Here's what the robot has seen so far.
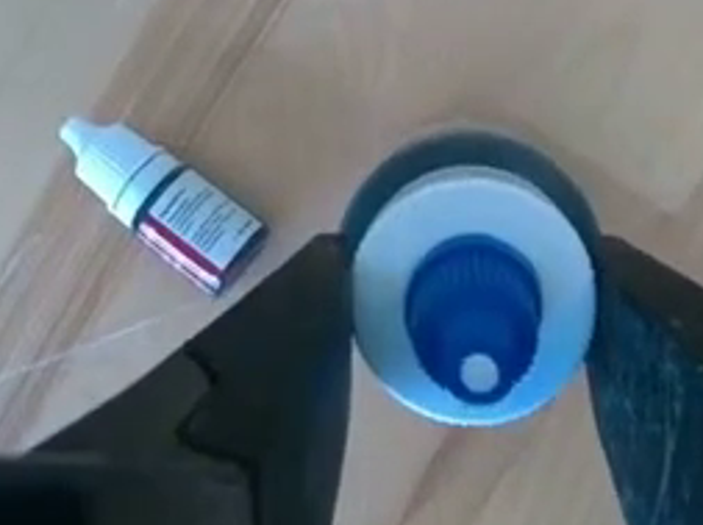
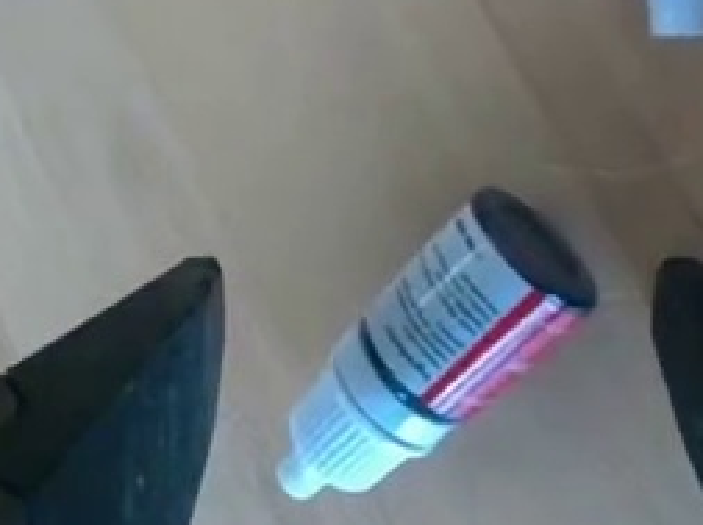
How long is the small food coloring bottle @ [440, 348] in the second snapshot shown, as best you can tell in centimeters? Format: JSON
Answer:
{"estimate_cm": 4.9}
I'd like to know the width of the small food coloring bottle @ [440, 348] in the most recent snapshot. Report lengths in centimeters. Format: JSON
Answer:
{"estimate_cm": 1.7}
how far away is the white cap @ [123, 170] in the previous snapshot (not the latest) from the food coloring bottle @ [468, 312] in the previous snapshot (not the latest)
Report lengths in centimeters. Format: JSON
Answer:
{"estimate_cm": 11.2}
